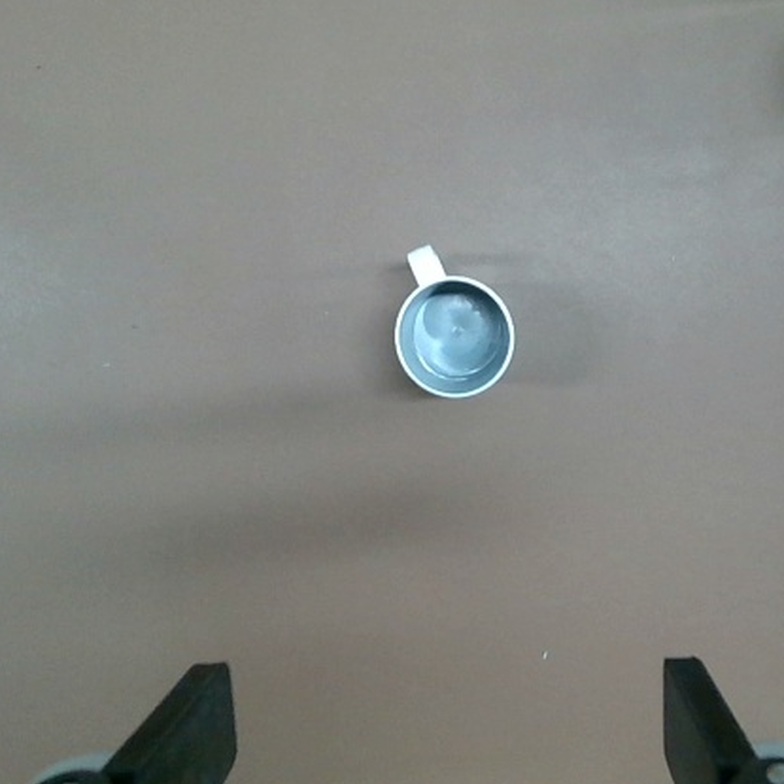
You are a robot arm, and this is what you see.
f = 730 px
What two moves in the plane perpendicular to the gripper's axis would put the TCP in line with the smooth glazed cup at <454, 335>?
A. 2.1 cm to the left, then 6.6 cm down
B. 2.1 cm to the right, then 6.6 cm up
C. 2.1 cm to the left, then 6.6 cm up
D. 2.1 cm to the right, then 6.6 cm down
C
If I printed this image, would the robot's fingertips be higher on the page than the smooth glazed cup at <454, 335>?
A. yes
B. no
B
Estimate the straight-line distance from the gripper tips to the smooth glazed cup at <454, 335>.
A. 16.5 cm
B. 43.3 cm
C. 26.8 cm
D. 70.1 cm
B
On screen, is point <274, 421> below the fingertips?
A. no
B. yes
A
